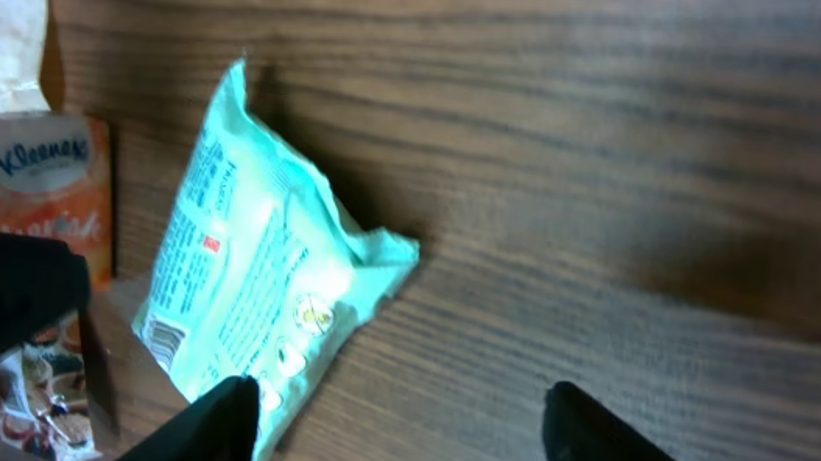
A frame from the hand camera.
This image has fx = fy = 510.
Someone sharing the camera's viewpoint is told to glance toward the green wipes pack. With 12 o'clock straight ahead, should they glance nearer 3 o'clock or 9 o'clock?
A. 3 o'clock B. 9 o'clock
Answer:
B
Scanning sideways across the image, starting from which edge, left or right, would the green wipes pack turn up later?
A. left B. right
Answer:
B
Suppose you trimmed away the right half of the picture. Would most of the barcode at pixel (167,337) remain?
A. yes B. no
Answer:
A
